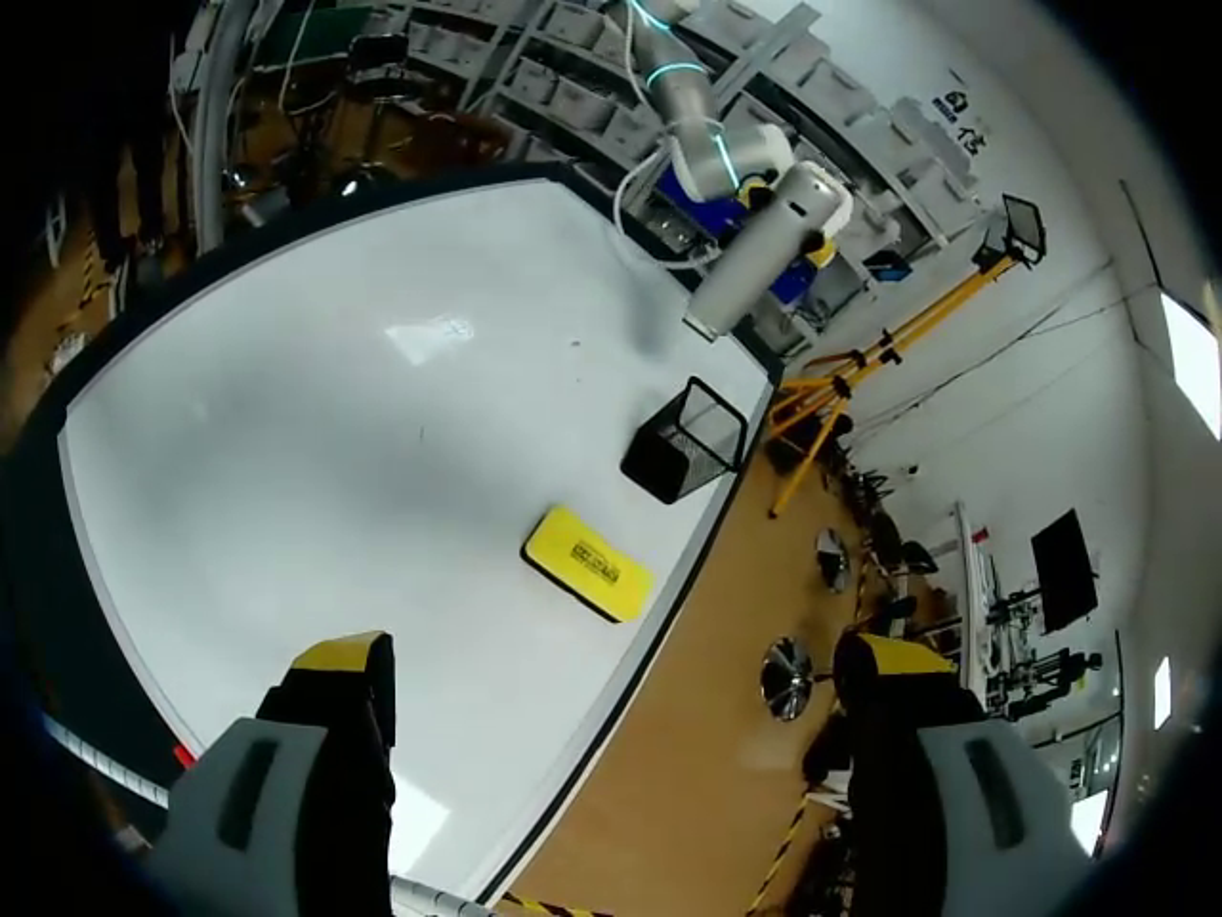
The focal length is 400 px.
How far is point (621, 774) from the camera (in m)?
0.963
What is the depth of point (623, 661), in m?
0.322
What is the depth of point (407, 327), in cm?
34.6
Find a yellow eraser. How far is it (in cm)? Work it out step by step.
Pixel: (566, 549)
Edge pixels: (536, 527), (644, 606)
Size in the image = √((644 − 536)² + (606 − 527)²) = 134 px
True size ≈ 11.3 cm
Depth = focal length × true size / size in the image = 400 × 11.3 / 134 = 33.7 cm
